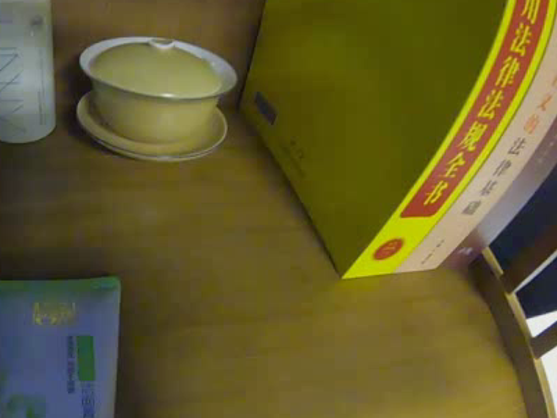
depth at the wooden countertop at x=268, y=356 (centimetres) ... 18.7
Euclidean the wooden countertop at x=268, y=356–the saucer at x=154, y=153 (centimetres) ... 13.7
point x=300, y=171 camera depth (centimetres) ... 25.9
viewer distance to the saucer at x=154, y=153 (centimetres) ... 24.5
